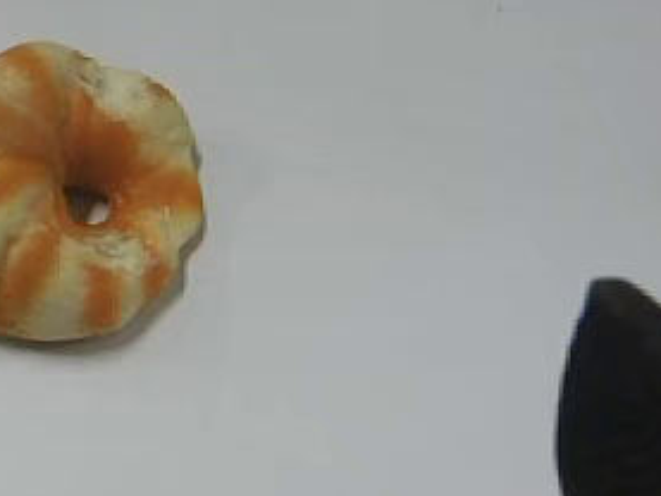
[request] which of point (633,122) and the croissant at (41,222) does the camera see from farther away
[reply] point (633,122)
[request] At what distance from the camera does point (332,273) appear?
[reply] 38.3 cm
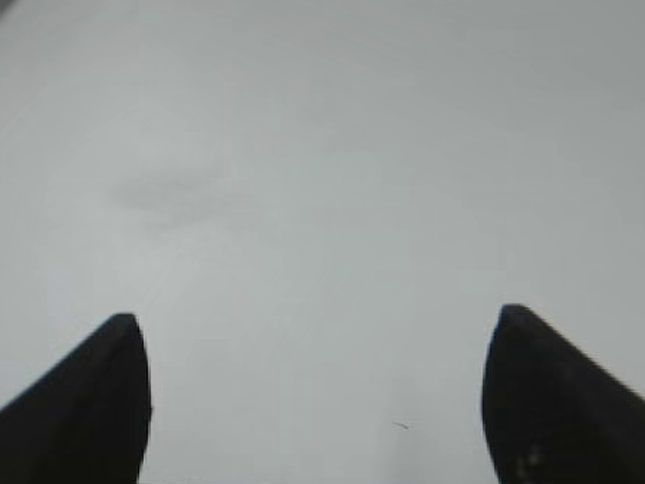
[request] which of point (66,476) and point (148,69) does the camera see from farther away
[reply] point (148,69)
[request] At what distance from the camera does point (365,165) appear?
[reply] 34.5 cm
